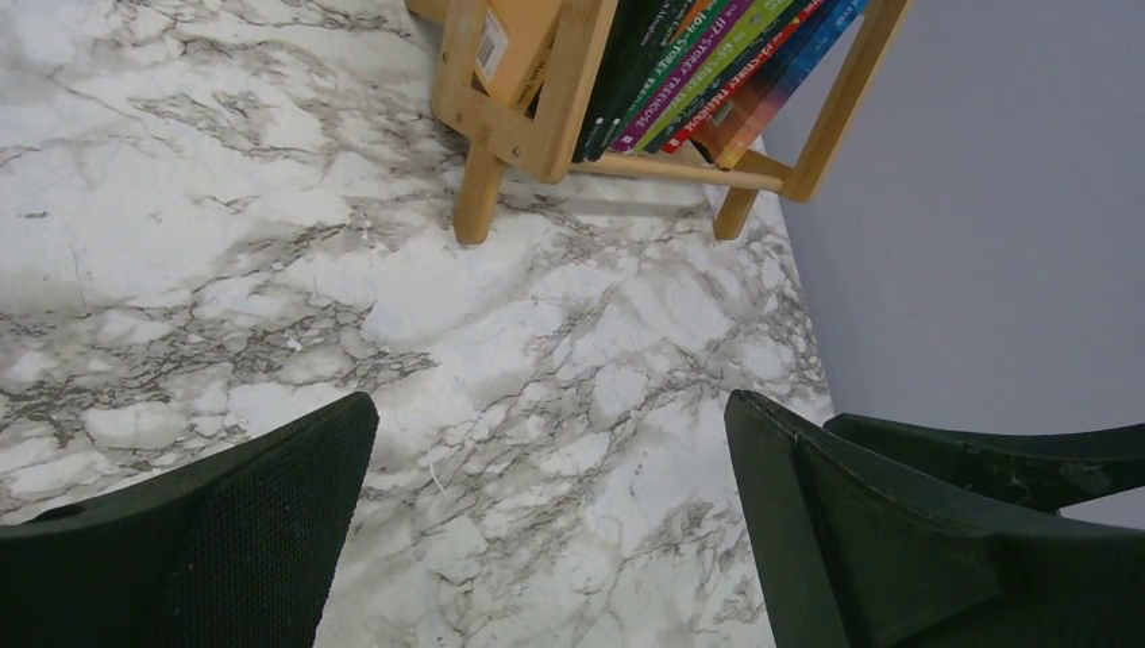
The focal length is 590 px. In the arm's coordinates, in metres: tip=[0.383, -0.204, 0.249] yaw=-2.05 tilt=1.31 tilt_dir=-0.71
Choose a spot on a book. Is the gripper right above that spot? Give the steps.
Book: at (725, 138)
Spot straight below the gripper: (278, 476)
Gap right in the image ≈ 0.278 m
Gap up in the image ≈ 0.292 m
Image right, in the arm's axes = (cos(yaw), sin(yaw)) = (cos(-2.05), sin(-2.05)) = (-0.461, -0.887)
Image up, in the arm's axes = (-sin(yaw), cos(yaw)) = (0.887, -0.461)
Move = gap right * image right + gap up * image up = 0.278 * (-0.461, -0.887) + 0.292 * (0.887, -0.461) = (0.131, -0.381) m
Target = tip + move = (0.383, -0.204) + (0.131, -0.381) = (0.514, -0.585) m
Distance to move = sqrt(0.131^2 + (-0.381)^2) = 0.403 m
Lined up (within 0.02 m)? 0.403 >= 0.02, so no
